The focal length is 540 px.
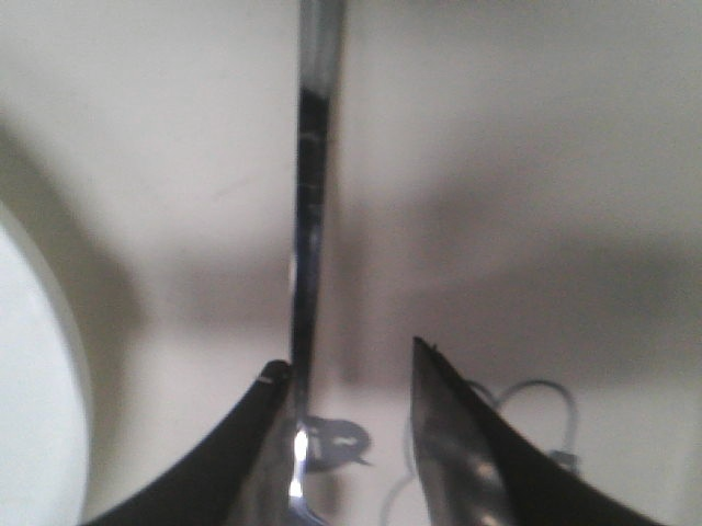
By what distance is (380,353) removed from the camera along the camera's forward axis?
0.150m

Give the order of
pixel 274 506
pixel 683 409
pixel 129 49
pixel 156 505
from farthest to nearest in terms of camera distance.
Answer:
pixel 683 409
pixel 129 49
pixel 274 506
pixel 156 505

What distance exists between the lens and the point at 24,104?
0.439 feet

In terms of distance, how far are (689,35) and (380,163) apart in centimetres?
7.9

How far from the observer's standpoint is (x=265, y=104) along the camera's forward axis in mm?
134

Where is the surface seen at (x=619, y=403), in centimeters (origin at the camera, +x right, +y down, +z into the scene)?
(7.6, 4.3, 15.3)

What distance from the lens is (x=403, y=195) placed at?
0.139 m

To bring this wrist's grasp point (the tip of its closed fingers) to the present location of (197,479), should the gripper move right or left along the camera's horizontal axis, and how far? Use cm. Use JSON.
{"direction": "left", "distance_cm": 2.3}

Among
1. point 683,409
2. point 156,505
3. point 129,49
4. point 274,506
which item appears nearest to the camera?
point 156,505

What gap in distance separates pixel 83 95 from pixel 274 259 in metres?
0.061

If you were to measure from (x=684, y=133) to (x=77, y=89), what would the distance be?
0.491 ft

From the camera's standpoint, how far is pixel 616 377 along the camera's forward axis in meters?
0.151

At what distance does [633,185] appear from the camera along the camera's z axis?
13.8 centimetres

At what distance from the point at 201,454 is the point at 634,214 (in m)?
0.120

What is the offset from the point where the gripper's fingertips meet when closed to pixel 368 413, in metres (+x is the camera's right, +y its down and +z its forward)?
(0.003, 0.015, 0.037)

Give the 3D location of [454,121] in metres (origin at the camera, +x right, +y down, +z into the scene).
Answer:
(0.027, -0.032, 0.135)

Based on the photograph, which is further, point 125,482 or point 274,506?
point 125,482

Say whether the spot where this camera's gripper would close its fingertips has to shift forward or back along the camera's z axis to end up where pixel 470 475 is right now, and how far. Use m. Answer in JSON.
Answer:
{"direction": "back", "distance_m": 0.044}

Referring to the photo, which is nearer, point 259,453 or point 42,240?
point 259,453

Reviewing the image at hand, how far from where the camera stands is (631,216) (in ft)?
0.460

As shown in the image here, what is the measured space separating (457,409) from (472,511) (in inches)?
0.78

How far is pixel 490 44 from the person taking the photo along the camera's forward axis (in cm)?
13.0

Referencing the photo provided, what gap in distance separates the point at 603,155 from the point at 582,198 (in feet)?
0.039

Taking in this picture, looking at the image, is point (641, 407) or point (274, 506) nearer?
point (274, 506)

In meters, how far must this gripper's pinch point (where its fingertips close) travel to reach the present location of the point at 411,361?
0.036

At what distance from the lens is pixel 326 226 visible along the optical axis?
5.56 inches

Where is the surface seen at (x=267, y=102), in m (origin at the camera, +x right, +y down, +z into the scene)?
(-0.020, -0.036, 0.133)
